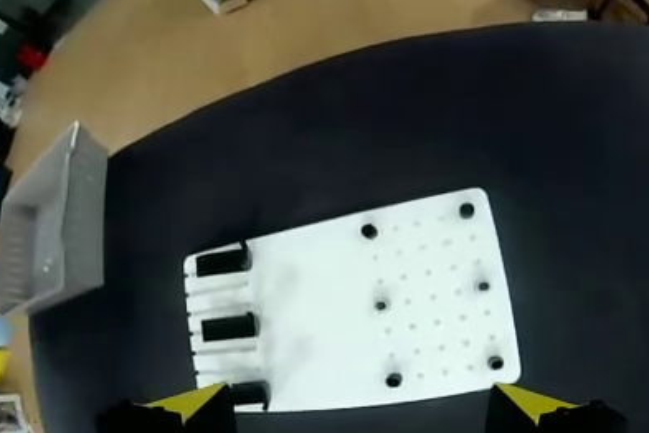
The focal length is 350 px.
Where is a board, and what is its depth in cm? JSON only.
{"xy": [316, 301], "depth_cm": 29.2}
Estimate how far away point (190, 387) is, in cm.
31.6
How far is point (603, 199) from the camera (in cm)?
25.4
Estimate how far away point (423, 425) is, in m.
0.265
